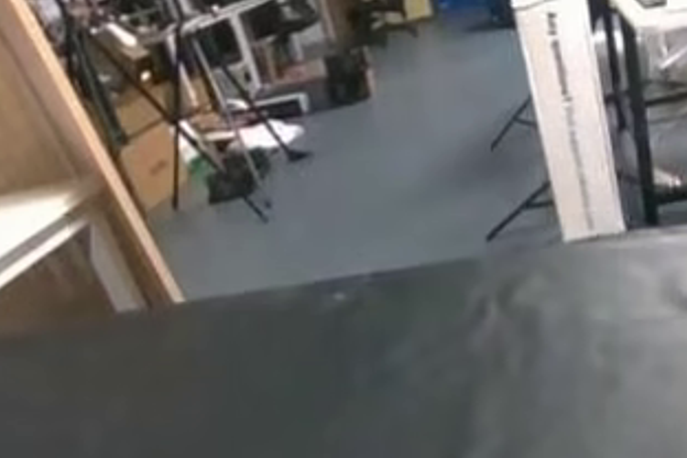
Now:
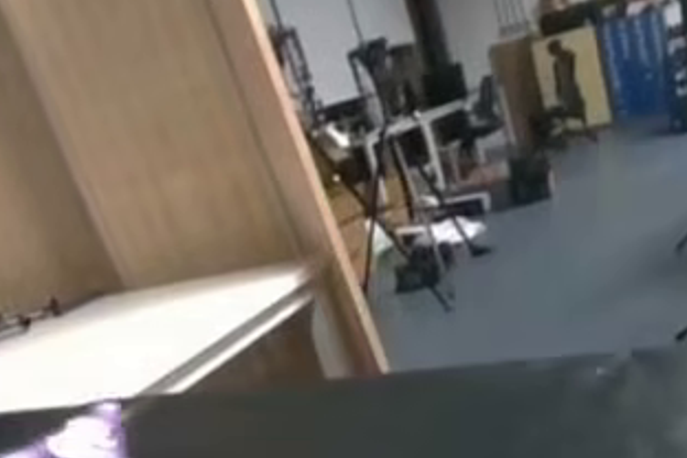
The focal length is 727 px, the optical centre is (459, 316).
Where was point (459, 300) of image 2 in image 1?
[276, 210]
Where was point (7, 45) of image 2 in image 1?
out of view
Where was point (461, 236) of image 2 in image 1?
[276, 141]
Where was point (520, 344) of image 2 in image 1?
[338, 252]
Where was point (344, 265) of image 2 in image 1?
[116, 188]
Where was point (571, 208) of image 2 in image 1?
[390, 108]
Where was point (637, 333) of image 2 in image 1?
[451, 235]
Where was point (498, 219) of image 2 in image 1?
[316, 121]
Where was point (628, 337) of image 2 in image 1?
[442, 240]
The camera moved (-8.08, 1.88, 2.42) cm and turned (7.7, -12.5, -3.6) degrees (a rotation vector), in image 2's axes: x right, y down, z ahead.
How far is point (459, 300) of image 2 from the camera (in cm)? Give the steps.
Match in image 1: (276, 210)
Lens distortion: small
Without the rotation = (276, 210) rotated by (-7.7, 12.5, 3.6) degrees = (443, 304)
Parallax in x = 443 - 459 = -16 px
Pixels from centre = 443 - 459 = -16 px
Depth = (focal length * move right - pixels from centre * move ahead) / parallax = (727 * (-8.08) - (-16) * 2.42) / (-16) = (-5874.16 - (-38.72)) / (-16) = -5835.44 / (-16) = 364.7 cm
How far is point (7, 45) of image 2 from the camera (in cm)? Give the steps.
Match in image 1: out of view, so can't triangulate
Depth ~ 179.5 cm
